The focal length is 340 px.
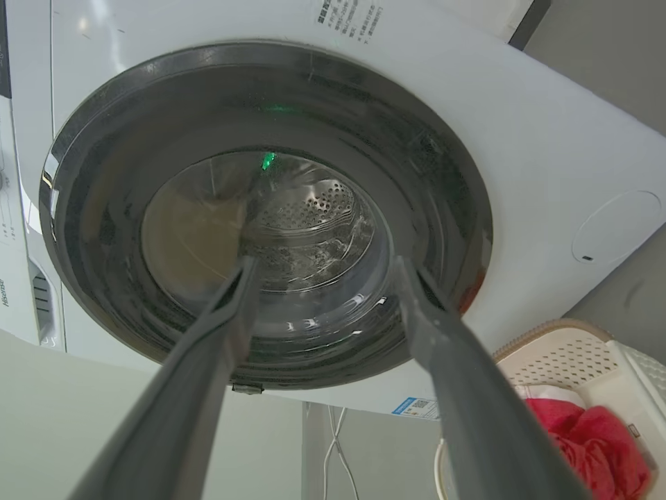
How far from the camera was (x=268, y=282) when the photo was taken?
505 millimetres

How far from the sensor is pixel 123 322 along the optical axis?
17.42 inches

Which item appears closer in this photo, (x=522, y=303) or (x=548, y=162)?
(x=548, y=162)

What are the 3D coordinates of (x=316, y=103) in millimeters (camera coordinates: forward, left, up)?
(274, 14, 117)

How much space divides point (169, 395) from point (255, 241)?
1.318 ft

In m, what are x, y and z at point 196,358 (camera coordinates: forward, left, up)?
(0.075, 0.030, -0.024)

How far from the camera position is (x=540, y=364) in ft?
1.597

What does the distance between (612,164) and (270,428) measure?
53.73 inches

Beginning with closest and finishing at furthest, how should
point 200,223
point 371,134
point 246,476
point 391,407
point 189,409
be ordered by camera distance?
1. point 189,409
2. point 371,134
3. point 200,223
4. point 391,407
5. point 246,476

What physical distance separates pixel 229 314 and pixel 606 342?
1.350 ft

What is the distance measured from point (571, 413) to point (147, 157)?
2.003 feet

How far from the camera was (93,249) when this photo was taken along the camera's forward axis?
0.368m

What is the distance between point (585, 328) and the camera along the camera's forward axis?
0.379 meters

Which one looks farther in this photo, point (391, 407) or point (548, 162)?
point (391, 407)

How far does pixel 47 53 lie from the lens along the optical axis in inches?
11.02

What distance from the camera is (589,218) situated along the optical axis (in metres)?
0.427

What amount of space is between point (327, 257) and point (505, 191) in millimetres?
237

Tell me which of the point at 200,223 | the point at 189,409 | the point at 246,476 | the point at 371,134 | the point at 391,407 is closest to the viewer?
the point at 189,409

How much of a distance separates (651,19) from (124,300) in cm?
89.6

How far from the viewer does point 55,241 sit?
0.350 m

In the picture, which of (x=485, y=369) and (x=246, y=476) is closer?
(x=485, y=369)

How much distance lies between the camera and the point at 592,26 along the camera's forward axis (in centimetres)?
64.1

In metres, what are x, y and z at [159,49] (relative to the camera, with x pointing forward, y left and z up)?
(0.283, 0.148, 0.171)
